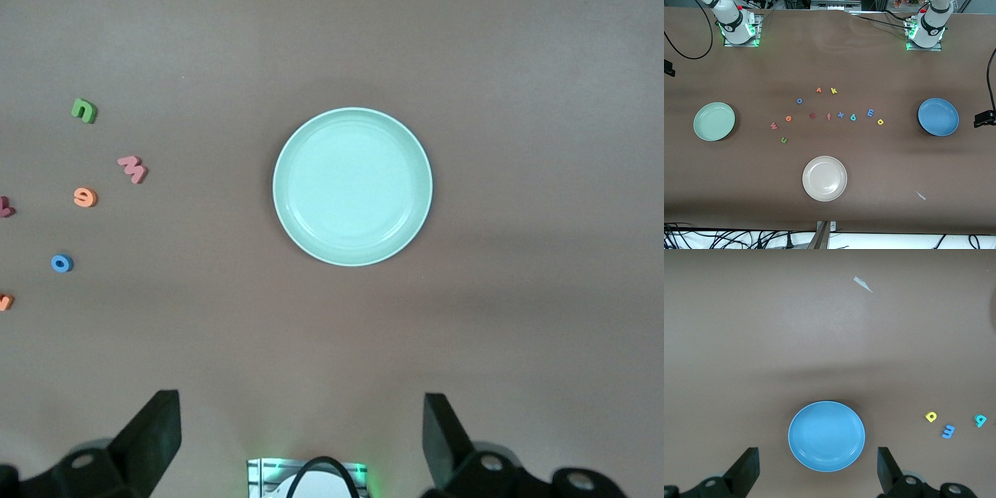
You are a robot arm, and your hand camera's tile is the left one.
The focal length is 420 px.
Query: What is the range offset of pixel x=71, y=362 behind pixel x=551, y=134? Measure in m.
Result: 0.114
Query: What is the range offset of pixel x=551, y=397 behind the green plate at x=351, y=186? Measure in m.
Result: 0.087
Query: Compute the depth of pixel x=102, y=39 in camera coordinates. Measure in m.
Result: 0.496
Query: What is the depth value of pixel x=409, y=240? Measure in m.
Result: 0.532
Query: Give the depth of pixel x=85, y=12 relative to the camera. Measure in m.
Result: 0.489
